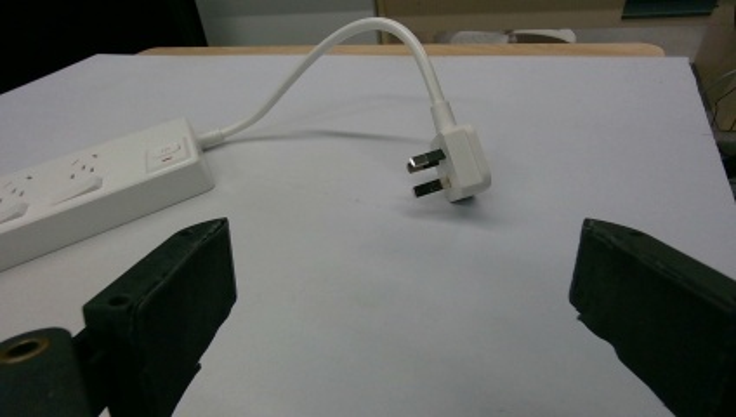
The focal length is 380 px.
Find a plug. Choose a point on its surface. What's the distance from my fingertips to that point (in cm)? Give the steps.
Where the fingertips would meet: pixel (397, 230), depth ≈ 11.2 cm
Plug: pixel (455, 155), depth ≈ 19.6 cm
Ahead = object depth - fingertip depth = 19.6 - 11.2 = 8.4 cm
Right of the fingertips ≈ 3.7 cm
Down from the fingertips ≈ -3.4 cm
Straight-line distance = √(ahead² + right² + down²) = √(8.4² + 3.7² + (-3.4)²) = 9.8 cm
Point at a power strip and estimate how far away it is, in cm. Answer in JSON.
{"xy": [87, 191], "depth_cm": 23.8}
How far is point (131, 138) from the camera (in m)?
0.295
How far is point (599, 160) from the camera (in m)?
0.226
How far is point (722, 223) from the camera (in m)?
0.177
